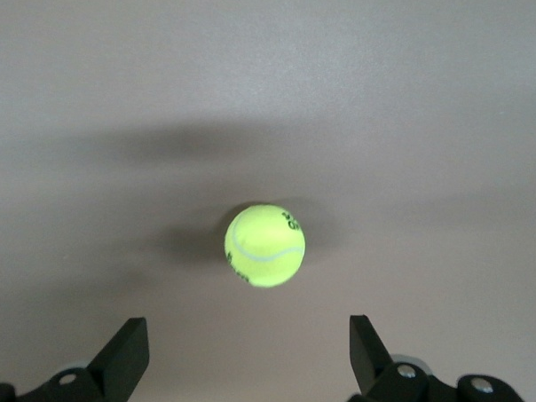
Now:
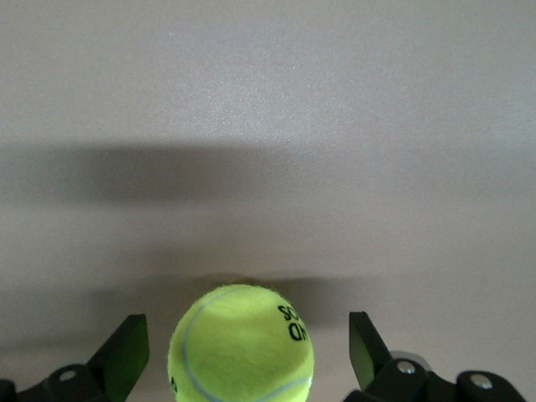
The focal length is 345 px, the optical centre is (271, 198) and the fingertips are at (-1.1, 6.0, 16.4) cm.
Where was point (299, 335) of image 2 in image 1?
[294, 226]
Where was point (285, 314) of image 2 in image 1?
[286, 216]
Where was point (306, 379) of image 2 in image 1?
[301, 249]
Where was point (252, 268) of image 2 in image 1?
[265, 196]
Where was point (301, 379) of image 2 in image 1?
[296, 248]
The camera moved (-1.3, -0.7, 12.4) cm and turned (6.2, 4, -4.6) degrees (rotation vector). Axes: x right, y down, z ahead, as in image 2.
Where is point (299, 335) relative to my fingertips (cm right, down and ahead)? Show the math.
Same point in image 1: (294, 226)
Lens distortion: small
Corrected for the turn = (294, 226) rotated by (-6.2, -4, 4.6) degrees = (266, 265)
Parallax in y = 265 − 335 = -70 px
Pixels from centre = 265 − 198 = 67 px
Depth = (focal length × move down − pixels from centre × move ahead) ÷ parallax = (345 × (-0.7) − 67 × 12.4) ÷ (-70) = (-241.5 − 830.8) ÷ (-70) = -1072.3 ÷ (-70) = 15.3 cm
Right of the camera = (x − centre x) × depth ÷ focal length = (299 − 271) × 15.3 ÷ 345 = 1.2 cm
Down from the camera = (y − centre y) × depth ÷ focal length = (335 − 198) × 15.3 ÷ 345 = 6.1 cm
From the fingertips = (right, down, depth) − fingertips = (1.2, 6.1, 15.3) − (-1.1, 6.0, 16.4) = (2.3, 0.1, -1.1) cm
Between the fingers? maybe
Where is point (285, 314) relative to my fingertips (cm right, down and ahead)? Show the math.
Same point in image 1: (286, 216)
Lens distortion: small
Corrected for the turn = (286, 216) rotated by (-6.2, -4, 4.6) degrees = (259, 254)
Parallax in y = 254 − 314 = -60 px
Pixels from centre = 254 − 198 = 56 px
Depth = (focal length × move down − pixels from centre × move ahead) ÷ parallax = (345 × (-0.7) − 56 × 12.4) ÷ (-60) = (-241.5 − 694.4) ÷ (-60) = -935.9 ÷ (-60) = 15.6 cm
Right of the camera = (x − centre x) × depth ÷ focal length = (285 − 271) × 15.6 ÷ 345 = 0.6 cm
Down from the camera = (y − centre y) × depth ÷ focal length = (314 − 198) × 15.6 ÷ 345 = 5.2 cm
From the fingertips = (right, down, depth) − fingertips = (0.6, 5.2, 15.6) − (-1.1, 6.0, 16.4) = (1.7, -0.8, -0.8) cm
Between the fingers? yes
